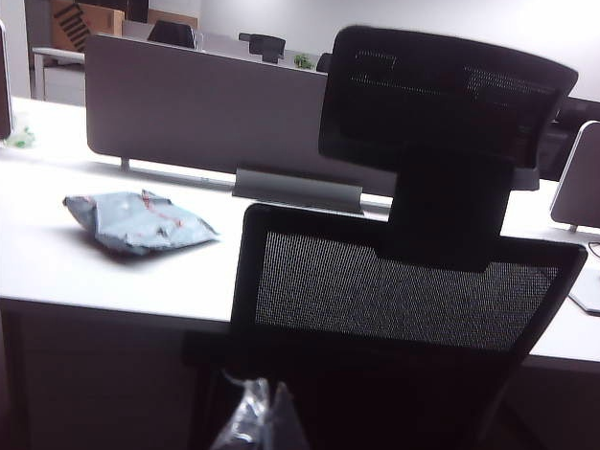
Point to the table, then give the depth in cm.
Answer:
(54, 255), 77.6 cm

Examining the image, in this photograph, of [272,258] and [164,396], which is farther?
[164,396]

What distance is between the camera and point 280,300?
0.586 metres

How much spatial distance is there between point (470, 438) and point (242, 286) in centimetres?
47.7

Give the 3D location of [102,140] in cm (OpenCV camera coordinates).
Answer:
(-56.0, -24.0, 125.4)

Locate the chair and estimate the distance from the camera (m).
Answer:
(408, 302), 0.582 m

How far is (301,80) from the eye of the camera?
1.160 metres

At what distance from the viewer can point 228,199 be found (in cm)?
117.9

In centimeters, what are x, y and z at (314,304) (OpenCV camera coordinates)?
(2.0, 10.9, 58.9)

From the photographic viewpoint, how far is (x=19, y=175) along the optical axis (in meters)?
1.091

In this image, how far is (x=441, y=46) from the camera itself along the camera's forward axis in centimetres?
47.1

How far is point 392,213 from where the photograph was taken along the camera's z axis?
1.577ft

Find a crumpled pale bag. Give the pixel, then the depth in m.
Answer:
(139,221), 0.853 m

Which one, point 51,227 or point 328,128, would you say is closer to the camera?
point 328,128

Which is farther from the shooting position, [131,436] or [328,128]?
[131,436]

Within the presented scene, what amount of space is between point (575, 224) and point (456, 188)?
114.5cm

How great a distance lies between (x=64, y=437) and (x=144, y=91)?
2.895 ft

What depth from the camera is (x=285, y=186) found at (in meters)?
1.268

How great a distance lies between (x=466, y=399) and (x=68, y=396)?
0.849m

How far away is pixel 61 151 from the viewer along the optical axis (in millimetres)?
1329
